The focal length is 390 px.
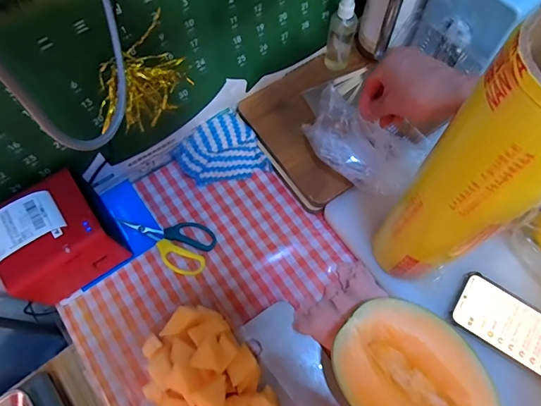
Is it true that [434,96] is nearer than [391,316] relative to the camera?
Yes

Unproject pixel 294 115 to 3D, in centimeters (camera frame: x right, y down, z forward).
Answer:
(3.8, -13.8, 61.4)

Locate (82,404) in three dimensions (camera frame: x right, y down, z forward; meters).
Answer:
(-0.318, 0.340, 0.662)

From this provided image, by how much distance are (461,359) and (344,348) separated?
131 millimetres

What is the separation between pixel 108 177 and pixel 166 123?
0.117 metres

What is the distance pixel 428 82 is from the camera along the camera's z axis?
397 mm

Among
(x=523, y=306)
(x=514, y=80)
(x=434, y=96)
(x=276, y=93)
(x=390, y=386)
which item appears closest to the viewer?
(x=514, y=80)

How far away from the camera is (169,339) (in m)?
0.492

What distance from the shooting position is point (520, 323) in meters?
0.491

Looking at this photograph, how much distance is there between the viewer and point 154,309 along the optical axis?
541 millimetres

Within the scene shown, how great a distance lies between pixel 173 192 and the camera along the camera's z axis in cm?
61.1

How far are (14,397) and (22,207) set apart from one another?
268 millimetres

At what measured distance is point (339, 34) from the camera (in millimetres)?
593

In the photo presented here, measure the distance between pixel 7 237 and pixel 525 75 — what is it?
50.7 centimetres

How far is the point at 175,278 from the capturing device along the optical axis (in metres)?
0.556

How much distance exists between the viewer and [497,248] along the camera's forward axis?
0.528 meters

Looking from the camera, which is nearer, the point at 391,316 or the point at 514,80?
the point at 514,80

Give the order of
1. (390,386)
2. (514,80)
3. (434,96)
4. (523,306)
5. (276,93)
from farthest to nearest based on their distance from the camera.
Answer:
(276,93), (523,306), (390,386), (434,96), (514,80)

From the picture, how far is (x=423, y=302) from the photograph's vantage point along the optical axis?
0.514 m

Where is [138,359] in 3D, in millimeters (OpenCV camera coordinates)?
(-173, 206, 514)

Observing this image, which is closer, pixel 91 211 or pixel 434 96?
pixel 434 96

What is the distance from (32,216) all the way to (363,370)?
419 millimetres

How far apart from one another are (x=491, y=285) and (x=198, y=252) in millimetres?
397
